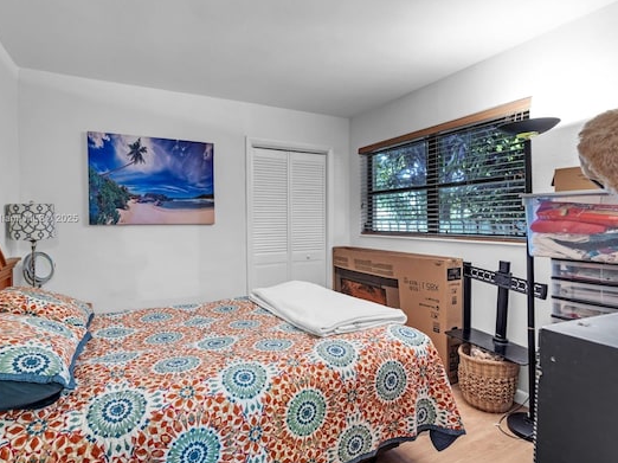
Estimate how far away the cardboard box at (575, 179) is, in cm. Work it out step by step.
Endpoints: (553, 188), (598, 186)
True span ≈ 25.9 cm
Span in pixels = √((598 − 553)² + (188 − 186)²) = 45 px
Focal length ≈ 360 px
Distance from the camera = focal length × true span / span in pixels = 360 × 25.9 / 45 = 207.2 cm
